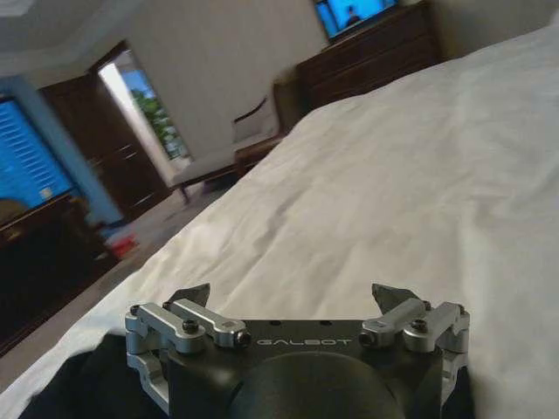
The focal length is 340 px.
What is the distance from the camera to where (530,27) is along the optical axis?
259.2 centimetres

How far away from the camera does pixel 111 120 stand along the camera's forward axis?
4.720 m

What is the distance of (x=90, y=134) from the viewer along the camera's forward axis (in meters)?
4.486

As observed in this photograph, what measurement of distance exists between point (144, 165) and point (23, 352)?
10.349 ft

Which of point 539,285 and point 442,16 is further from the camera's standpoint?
point 442,16

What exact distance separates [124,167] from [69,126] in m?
0.832

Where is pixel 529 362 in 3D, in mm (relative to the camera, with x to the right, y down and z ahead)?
(174, 103, 232)

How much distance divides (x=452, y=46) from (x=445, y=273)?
3203 mm

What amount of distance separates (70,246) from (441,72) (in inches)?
125.81

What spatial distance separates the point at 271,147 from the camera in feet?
6.102

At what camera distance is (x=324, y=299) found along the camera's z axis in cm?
39.2

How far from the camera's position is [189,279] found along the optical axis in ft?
1.815

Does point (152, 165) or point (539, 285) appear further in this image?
point (152, 165)

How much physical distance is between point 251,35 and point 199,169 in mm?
1505

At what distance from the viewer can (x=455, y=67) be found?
1.112 metres

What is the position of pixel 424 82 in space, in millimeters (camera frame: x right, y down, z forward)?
(480, -421, 1101)

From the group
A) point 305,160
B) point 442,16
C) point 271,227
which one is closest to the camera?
point 271,227

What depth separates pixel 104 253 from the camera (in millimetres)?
3241

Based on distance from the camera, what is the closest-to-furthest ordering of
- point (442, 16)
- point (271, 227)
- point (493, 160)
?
1. point (493, 160)
2. point (271, 227)
3. point (442, 16)

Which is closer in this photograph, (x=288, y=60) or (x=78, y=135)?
(x=288, y=60)

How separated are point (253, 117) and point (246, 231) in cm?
341.5

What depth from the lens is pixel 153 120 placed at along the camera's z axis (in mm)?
5134

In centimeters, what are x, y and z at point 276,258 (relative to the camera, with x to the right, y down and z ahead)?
(0.1, 6.9, 50.8)
